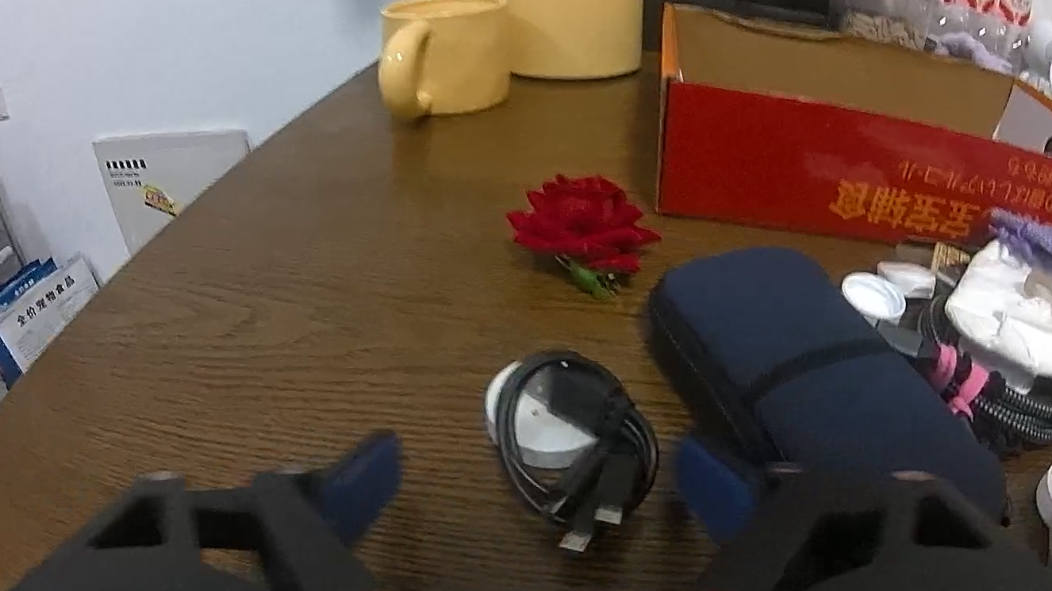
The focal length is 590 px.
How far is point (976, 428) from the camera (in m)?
0.168
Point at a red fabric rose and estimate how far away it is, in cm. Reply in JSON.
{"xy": [580, 220], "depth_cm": 23.6}
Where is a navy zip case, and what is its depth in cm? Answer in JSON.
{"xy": [761, 345], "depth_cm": 17.4}
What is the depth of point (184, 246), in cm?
28.7
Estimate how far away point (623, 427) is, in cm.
16.3
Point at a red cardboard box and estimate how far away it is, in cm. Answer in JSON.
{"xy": [787, 127], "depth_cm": 24.9}
